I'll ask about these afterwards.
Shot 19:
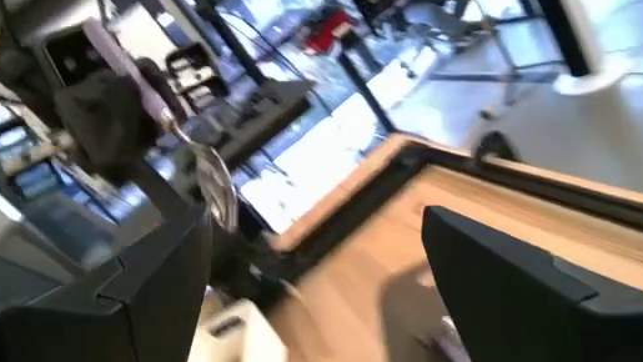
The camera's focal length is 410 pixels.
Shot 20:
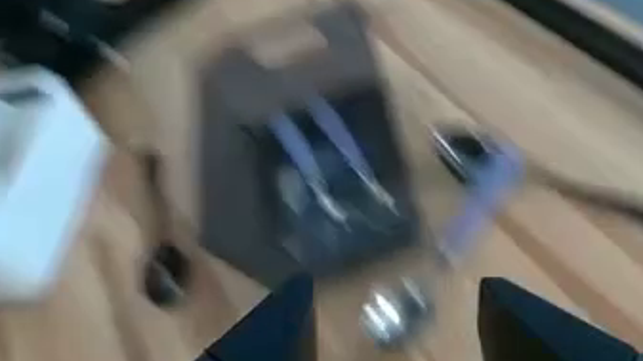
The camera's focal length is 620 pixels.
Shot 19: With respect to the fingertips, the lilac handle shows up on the left side of the frame.
